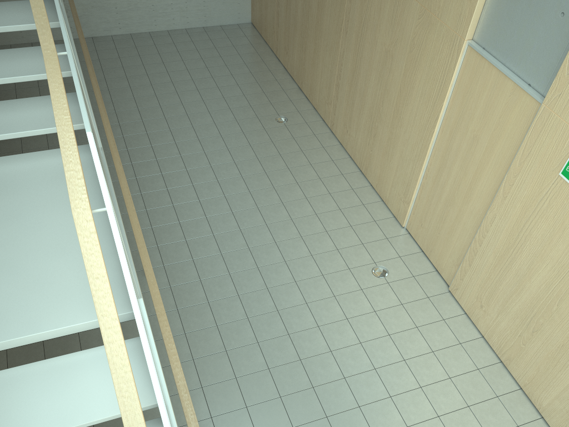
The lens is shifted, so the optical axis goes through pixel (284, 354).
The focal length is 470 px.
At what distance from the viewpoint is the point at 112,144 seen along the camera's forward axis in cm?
490

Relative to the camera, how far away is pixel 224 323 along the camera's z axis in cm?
474

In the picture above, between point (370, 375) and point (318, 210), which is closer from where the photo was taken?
point (370, 375)

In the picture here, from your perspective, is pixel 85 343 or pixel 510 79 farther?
pixel 85 343

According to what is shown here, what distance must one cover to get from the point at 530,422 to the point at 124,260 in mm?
3932

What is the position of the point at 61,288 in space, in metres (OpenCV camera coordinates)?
(-1.33, -0.40, 2.83)

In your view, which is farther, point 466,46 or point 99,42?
point 99,42

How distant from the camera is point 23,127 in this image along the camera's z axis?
3.50 m

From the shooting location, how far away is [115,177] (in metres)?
5.95

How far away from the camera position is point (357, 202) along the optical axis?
19.5 feet

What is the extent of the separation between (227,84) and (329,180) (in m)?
2.75

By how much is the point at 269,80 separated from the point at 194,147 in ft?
7.15

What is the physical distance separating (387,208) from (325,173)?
996mm

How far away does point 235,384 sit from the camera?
4.35 meters

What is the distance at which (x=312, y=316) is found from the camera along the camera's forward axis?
4855 mm

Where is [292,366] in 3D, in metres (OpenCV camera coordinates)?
(0.07, 0.11, 4.49)

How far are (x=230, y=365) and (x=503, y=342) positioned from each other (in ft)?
8.64

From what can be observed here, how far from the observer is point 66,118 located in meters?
2.46

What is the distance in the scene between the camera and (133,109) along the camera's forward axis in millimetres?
6858

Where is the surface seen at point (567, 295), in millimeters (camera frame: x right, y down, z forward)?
(2233, -468, 3724)

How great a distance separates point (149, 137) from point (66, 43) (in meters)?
4.50

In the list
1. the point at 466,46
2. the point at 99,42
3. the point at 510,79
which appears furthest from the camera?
the point at 99,42

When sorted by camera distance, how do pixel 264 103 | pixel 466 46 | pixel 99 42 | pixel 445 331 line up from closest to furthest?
1. pixel 466 46
2. pixel 445 331
3. pixel 264 103
4. pixel 99 42
